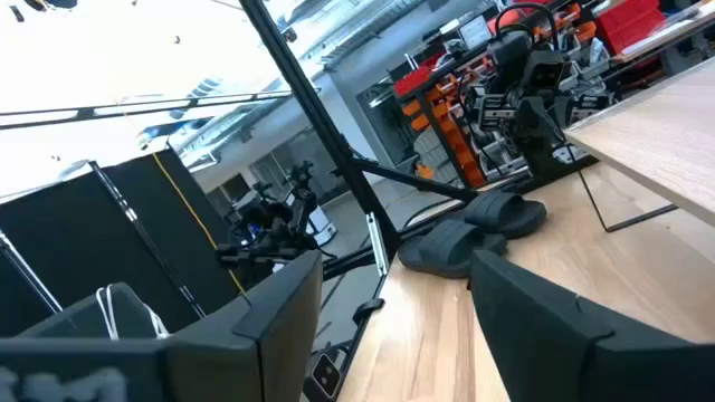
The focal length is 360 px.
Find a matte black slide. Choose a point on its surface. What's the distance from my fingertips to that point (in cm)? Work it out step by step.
Where the fingertips would meet: pixel (393, 264), depth ~ 10.9 cm
Matte black slide: pixel (507, 216), depth ~ 60.2 cm
Ahead = object depth - fingertip depth = 60.2 - 10.9 = 49.3 cm
Right of the fingertips ~ 23.9 cm
Down from the fingertips ~ 0.3 cm
Straight-line distance = sqrt(ahead**2 + right**2 + down**2) = sqrt(49.3**2 + 23.9**2 + 0.3**2) = 54.8 cm
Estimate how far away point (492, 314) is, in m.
0.090
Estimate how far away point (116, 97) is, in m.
3.454
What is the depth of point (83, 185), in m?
2.058
